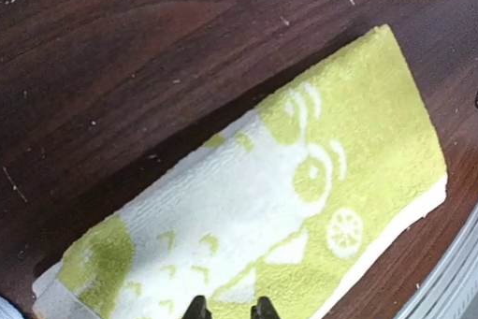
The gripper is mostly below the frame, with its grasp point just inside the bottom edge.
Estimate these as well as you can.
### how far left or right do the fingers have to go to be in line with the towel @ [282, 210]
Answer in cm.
About 2.5 cm right.

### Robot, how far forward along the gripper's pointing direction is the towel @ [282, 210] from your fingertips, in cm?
6.2 cm or so.

